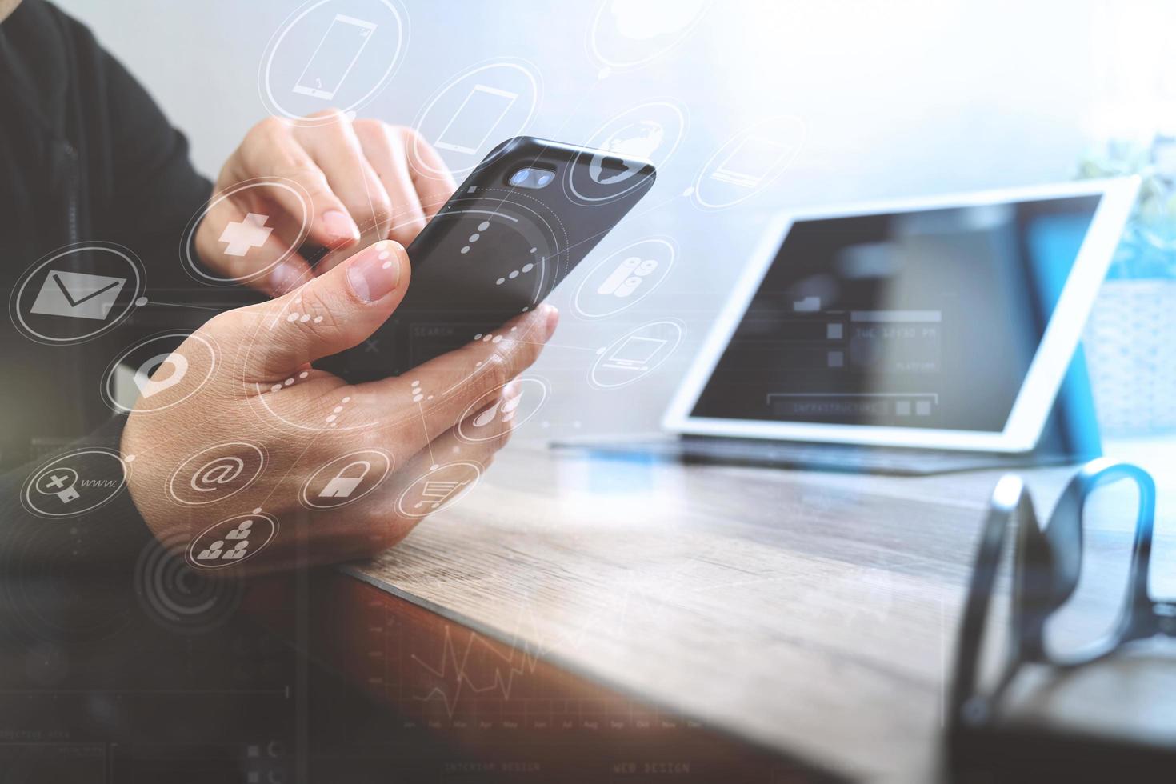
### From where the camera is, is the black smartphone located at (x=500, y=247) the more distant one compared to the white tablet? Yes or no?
No.

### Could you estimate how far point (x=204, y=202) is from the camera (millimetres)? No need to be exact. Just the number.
381

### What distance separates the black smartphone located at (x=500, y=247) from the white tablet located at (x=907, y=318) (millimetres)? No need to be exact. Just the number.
196

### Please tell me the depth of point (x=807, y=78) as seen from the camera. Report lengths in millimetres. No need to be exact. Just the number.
393

